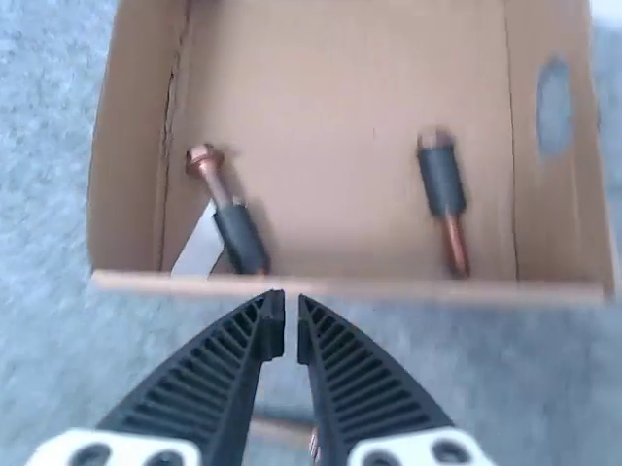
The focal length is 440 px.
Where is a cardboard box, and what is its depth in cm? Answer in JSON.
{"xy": [316, 91], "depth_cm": 24.0}
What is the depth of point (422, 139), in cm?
22.2
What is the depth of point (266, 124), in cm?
23.6
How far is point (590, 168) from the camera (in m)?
0.175
